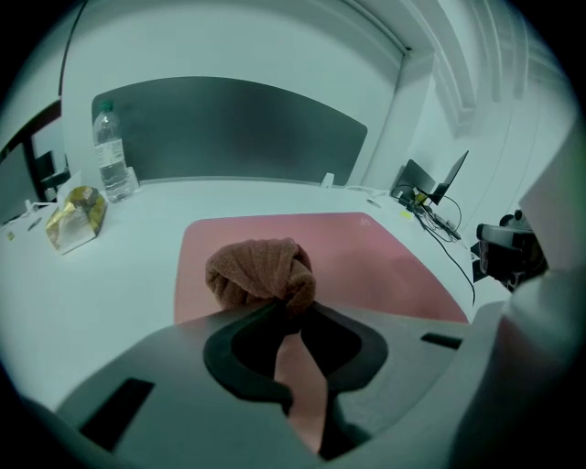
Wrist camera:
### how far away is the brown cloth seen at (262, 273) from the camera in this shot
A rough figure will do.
about 0.10 m

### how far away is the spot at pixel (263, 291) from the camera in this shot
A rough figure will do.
about 0.09 m

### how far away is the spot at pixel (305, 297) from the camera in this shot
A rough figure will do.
about 0.09 m

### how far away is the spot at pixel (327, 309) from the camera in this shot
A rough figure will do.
about 0.08 m

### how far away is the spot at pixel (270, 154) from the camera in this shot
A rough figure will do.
about 0.34 m

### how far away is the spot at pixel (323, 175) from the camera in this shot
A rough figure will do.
about 0.45 m

